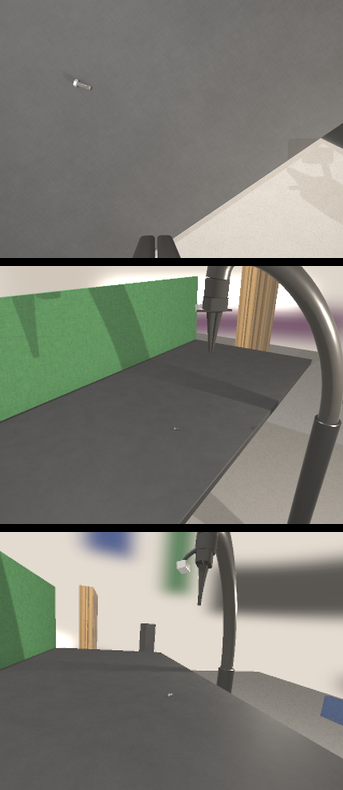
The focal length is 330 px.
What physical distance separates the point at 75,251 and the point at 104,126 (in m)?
0.180

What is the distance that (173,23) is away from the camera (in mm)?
391

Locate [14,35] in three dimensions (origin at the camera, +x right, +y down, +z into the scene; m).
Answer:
(-0.189, -0.113, 0.391)

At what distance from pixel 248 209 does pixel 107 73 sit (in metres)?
1.186

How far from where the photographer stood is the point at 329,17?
39.3 cm

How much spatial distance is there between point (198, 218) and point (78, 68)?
24.7 cm

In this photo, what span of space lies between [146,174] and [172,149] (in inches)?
1.87

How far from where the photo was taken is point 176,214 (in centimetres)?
43.9

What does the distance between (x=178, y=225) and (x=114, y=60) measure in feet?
0.755

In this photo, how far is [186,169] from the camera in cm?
42.7

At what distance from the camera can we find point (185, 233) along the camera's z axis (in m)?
1.451

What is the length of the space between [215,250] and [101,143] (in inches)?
47.55

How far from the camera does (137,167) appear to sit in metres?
0.426

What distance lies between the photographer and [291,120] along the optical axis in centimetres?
41.7

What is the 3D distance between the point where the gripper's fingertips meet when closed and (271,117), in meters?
0.326

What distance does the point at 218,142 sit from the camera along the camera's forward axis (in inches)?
16.57

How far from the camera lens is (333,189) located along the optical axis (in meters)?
1.421

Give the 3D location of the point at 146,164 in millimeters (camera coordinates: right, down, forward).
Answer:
(-32, 45, 425)

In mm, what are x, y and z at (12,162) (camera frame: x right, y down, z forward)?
(-206, 43, 422)
